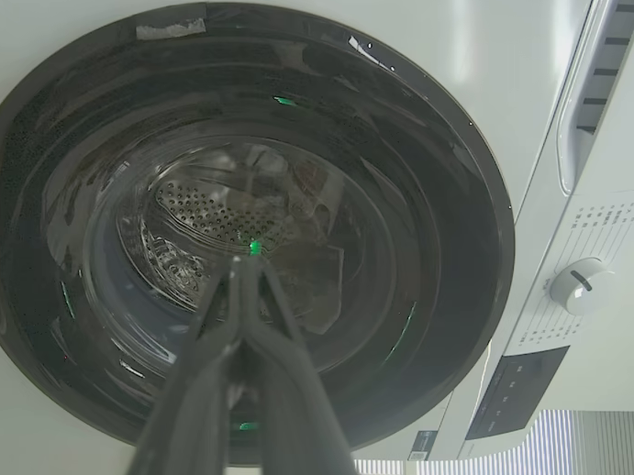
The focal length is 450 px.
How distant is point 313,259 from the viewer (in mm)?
479

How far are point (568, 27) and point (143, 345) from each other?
0.486 m

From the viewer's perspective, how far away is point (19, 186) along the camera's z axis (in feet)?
1.154

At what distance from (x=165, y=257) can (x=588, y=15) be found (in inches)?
16.78

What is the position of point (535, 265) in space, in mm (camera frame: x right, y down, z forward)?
(210, 27, 470)

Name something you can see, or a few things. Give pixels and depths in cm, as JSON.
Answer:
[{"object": "white dial", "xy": [581, 285], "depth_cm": 47.1}, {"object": "dark display", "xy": [516, 392], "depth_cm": 57.9}]

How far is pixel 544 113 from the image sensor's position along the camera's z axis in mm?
388

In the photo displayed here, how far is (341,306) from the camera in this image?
486 mm

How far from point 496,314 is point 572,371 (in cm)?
33.9

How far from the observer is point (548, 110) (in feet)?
1.273

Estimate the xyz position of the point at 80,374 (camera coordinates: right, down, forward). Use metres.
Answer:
(-0.255, 0.149, 0.458)

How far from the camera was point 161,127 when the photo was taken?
1.172 ft

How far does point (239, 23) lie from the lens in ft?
1.019

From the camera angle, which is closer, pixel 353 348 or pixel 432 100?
pixel 432 100

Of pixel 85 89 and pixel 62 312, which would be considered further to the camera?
pixel 62 312

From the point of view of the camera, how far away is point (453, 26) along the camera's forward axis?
0.346 m

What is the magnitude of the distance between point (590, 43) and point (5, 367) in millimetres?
663
